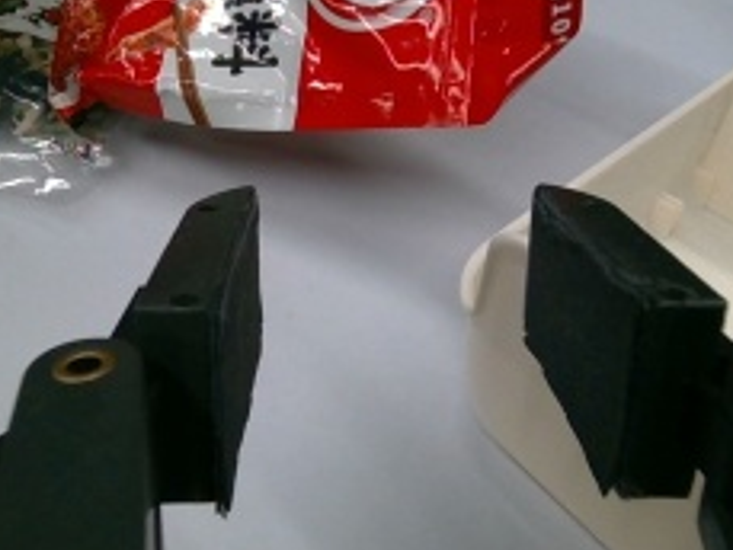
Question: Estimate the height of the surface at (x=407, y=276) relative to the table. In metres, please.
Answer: 0.000 m.

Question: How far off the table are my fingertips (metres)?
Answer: 0.112 m.

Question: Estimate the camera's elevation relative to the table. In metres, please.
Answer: 0.195 m.

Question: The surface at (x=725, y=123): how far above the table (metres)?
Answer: 0.042 m.

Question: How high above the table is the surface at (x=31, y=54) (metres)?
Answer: 0.023 m.

